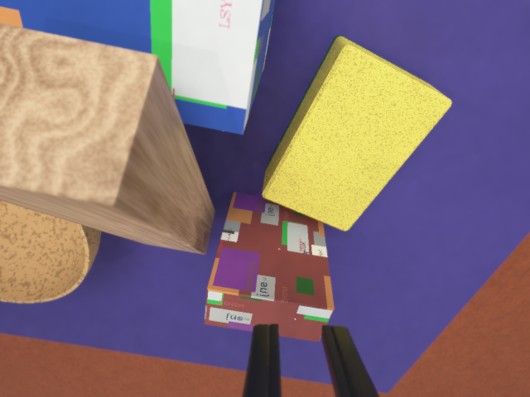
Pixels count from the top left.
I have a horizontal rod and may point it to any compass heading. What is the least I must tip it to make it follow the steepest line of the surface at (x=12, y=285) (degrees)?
81°
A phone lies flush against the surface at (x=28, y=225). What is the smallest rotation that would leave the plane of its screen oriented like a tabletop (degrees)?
36°
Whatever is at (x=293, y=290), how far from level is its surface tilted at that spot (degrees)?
90°
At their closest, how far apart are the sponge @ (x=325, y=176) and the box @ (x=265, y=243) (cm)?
1.1 cm
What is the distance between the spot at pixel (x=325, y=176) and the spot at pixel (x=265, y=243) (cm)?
6.0 cm
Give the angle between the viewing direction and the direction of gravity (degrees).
35°
